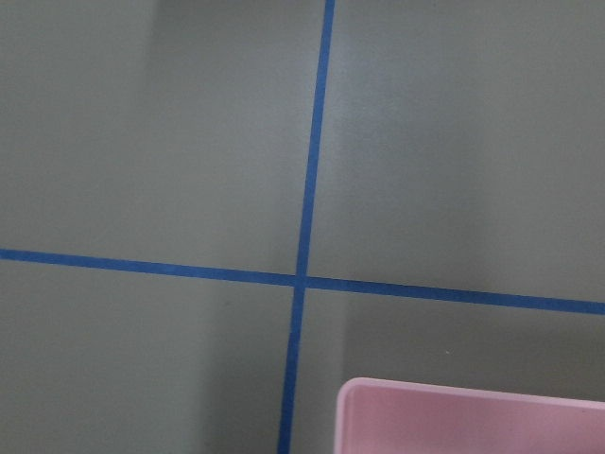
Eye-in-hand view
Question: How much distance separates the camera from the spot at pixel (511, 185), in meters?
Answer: 0.396 m

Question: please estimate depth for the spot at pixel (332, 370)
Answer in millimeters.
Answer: 365 mm

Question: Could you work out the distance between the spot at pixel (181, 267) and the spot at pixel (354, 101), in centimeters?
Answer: 22.9 cm

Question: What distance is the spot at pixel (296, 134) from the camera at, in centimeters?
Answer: 42.5 cm

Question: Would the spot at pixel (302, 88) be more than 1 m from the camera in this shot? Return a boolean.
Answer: false

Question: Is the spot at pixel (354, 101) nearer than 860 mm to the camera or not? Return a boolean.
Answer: true

